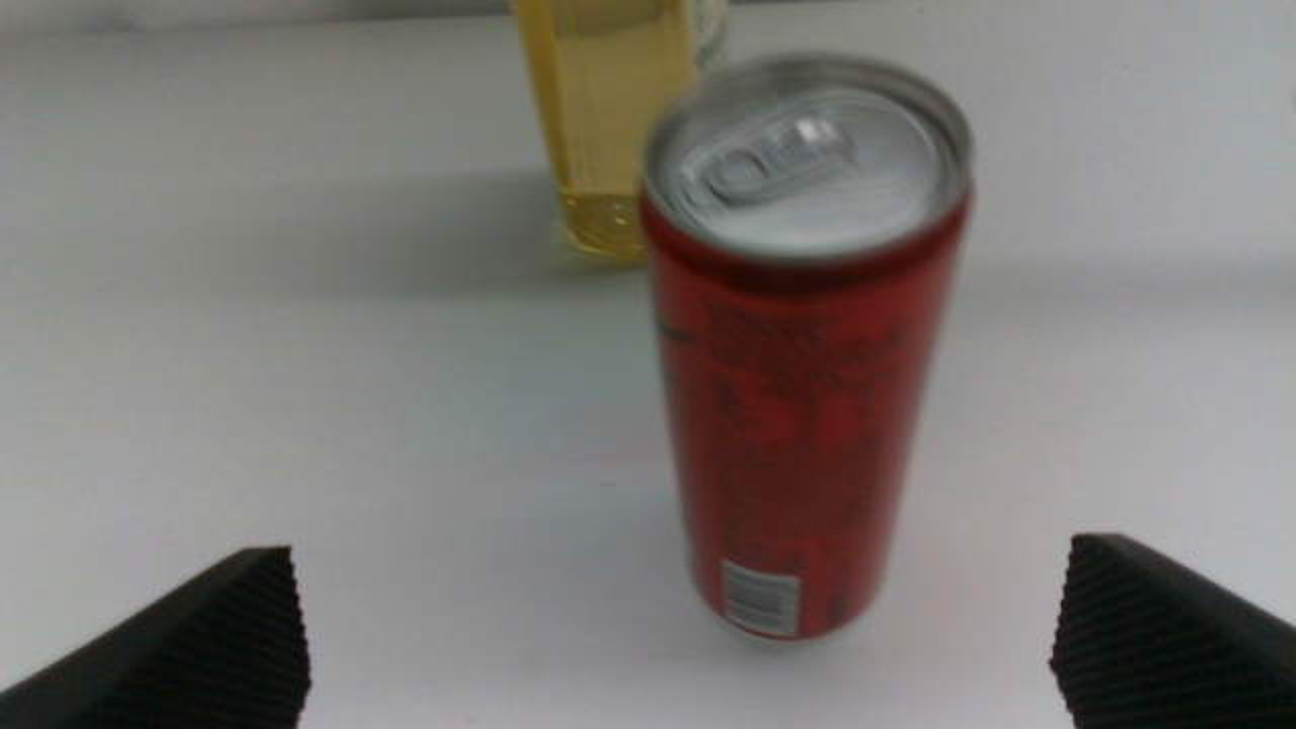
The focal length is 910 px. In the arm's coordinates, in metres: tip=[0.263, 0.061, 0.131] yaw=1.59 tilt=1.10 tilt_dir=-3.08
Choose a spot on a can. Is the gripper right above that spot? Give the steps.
Can: pixel (806, 193)
Spot straight below the gripper: below the image
Gap right in the image ≈ 0.020 m
Gap up in the image ≈ 0.060 m
Image right, in the arm's axes = (cos(yaw), sin(yaw)) = (cos(1.59), sin(1.59)) = (-0.019, 1.000)
Image up, in the arm's axes = (-sin(yaw), cos(yaw)) = (-1.000, -0.019)
Move = gap right * image right + gap up * image up = 0.020 * (-0.019, 1.000) + 0.060 * (-1.000, -0.019) = (-0.060, 0.019) m
New position = tip + move = (0.263, 0.061) + (-0.060, 0.019) = (0.203, 0.080) m
Length of the move = sqrt((-0.060)^2 + 0.019^2) = 0.063 m
Lined up (within 0.02 m)? 0.063 >= 0.02, so no
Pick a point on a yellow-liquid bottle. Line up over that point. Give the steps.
Yellow-liquid bottle: pixel (614, 49)
Spot straight below the gripper: below the image
Gap right in the image ≈ -0.018 m
Gap up in the image ≈ 0.199 m
Image right, in the arm's axes = (cos(yaw), sin(yaw)) = (cos(1.59), sin(1.59)) = (-0.019, 1.000)
Image up, in the arm's axes = (-sin(yaw), cos(yaw)) = (-1.000, -0.019)
Move = gap right * image right + gap up * image up = -0.018 * (-0.019, 1.000) + 0.199 * (-1.000, -0.019) = (-0.199, -0.022) m
New position = tip + move = (0.263, 0.061) + (-0.199, -0.022) = (0.064, 0.039) m
Length of the move = sqrt((-0.199)^2 + (-0.022)^2) = 0.200 m
Already lined up (within 0.02 m)? 0.200 >= 0.02, so no
